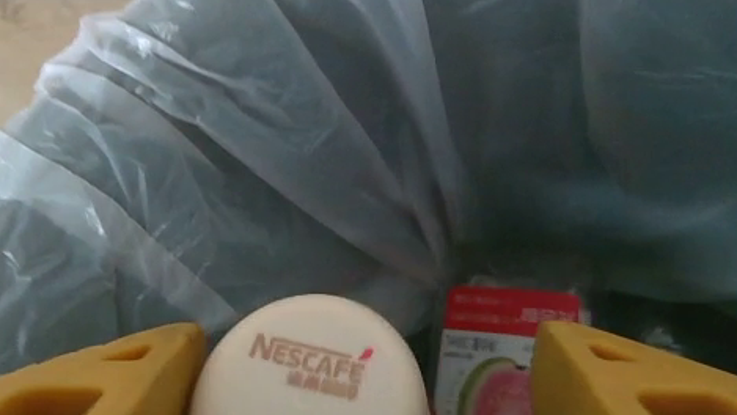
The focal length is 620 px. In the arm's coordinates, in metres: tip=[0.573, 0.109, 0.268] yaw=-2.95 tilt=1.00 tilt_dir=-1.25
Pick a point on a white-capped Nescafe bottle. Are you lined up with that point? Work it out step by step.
White-capped Nescafe bottle: pixel (310, 407)
Where the gripper would land if lowered straight down: (371, 351)
Gap right in the picture ≈ -0.005 m
Gap up in the picture ≈ -0.009 m
Picture right, in the arm's axes = (cos(yaw), sin(yaw)) = (cos(-2.95), sin(-2.95)) = (-0.982, -0.190)
Picture up, in the arm's axes = (-sin(yaw), cos(yaw)) = (0.190, -0.982)
Move = gap right × picture right + gap up × picture up = -0.005 × (-0.982, -0.190) + (-0.009) × (0.190, -0.982) = (0.003, 0.010) m
Target = tip + move = (0.573, 0.109) + (0.003, 0.010) = (0.576, 0.119) m
Length of the move = √(0.003² + 0.010²) = 0.010 m
Lined up (within 0.02 m)? 0.010 < 0.02, so yes
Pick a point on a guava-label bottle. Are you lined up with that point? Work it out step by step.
Guava-label bottle: pixel (497, 400)
Where the gripper would land if lowered straight down: (371, 351)
Gap right in the picture ≈ 0.015 m
Gap up in the picture ≈ 0.009 m (measured parallel to the ground, though from here the point appears below the landing spot)
Picture right, in the arm's axes = (cos(yaw), sin(yaw)) = (cos(-2.95), sin(-2.95)) = (-0.982, -0.190)
Picture up, in the arm's axes = (-sin(yaw), cos(yaw)) = (0.190, -0.982)
Move = gap right × picture right + gap up × picture up = 0.015 × (-0.982, -0.190) + 0.009 × (0.190, -0.982) = (-0.013, -0.012) m
Target = tip + move = (0.573, 0.109) + (-0.013, -0.012) = (0.560, 0.097) m
Length of the move = √((-0.013)² + (-0.012)²) = 0.018 m
Lined up (within 0.02 m)? 0.018 < 0.02, so yes
